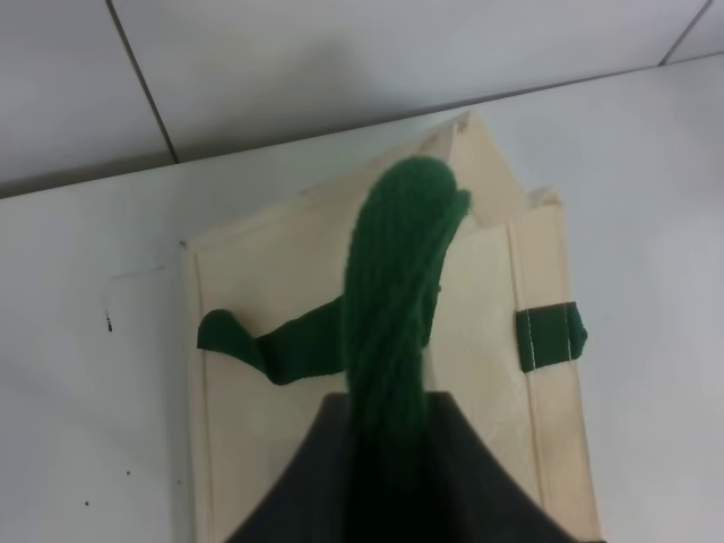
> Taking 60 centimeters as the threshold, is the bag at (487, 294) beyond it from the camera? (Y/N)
N
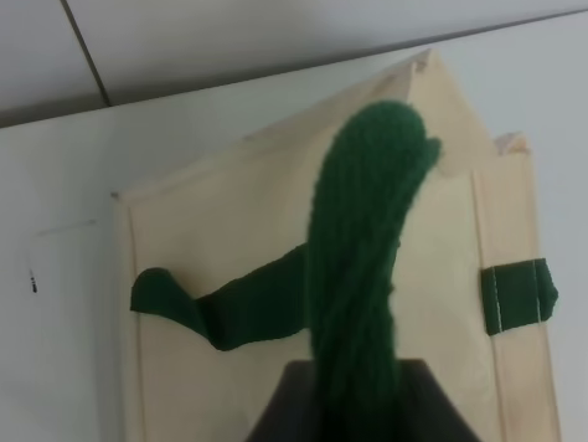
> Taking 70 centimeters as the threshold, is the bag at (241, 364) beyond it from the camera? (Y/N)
N
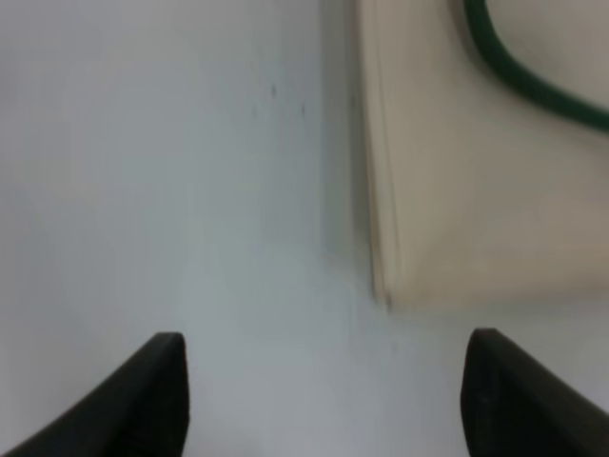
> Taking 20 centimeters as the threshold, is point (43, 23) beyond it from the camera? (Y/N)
Y
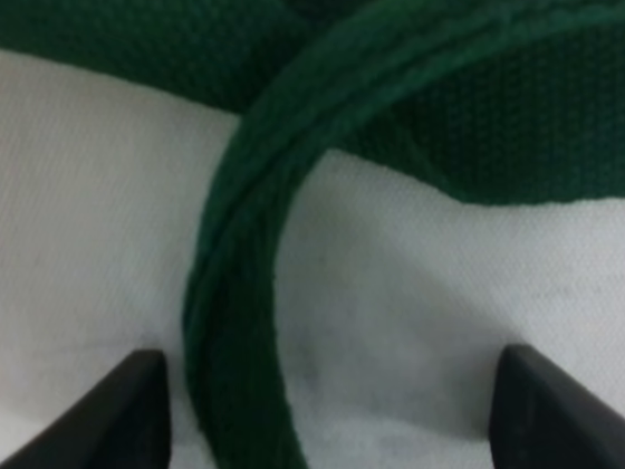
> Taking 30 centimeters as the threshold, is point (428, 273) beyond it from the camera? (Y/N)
N
